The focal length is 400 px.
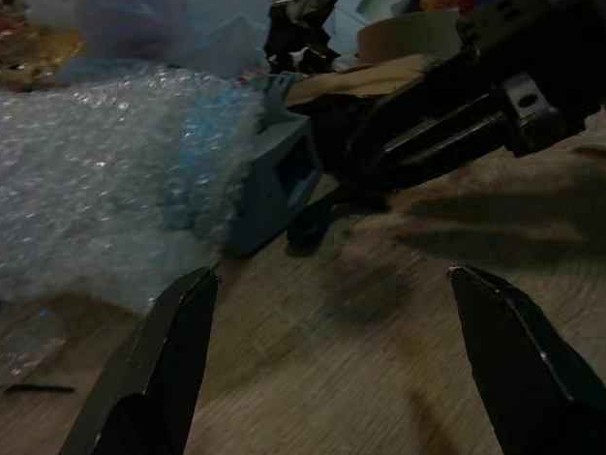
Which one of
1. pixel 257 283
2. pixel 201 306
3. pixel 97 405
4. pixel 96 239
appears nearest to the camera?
pixel 97 405

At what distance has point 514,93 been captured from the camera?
0.458 ft

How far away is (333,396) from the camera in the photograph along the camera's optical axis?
5.79 inches

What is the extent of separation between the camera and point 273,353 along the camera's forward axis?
169 mm

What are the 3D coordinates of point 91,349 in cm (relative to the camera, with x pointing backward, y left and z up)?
(-18.4, 9.9, -5.7)

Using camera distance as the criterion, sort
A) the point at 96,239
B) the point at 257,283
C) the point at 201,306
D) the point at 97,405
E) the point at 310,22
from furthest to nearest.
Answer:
the point at 310,22, the point at 257,283, the point at 96,239, the point at 201,306, the point at 97,405

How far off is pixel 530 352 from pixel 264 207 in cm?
15.0

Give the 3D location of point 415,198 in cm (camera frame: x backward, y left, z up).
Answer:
(-21.8, -6.2, 1.6)

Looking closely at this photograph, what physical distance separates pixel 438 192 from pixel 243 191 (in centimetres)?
10.6

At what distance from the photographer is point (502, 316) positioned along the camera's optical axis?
83mm

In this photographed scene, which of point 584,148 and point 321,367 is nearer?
point 321,367

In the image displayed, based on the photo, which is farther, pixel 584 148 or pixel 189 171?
pixel 584 148

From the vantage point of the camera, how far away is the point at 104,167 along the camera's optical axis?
6.30 inches

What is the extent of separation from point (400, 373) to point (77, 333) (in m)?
0.151

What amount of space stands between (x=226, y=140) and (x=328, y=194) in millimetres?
88

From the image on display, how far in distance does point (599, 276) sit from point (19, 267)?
0.755ft

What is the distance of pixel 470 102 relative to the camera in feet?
0.511

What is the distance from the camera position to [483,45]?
0.147 metres

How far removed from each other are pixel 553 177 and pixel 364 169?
10.5cm

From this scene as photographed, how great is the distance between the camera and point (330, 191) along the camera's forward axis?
9.48 inches

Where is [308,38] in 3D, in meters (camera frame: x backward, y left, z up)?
(-0.367, -0.005, 0.176)

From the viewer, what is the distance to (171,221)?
0.527 feet
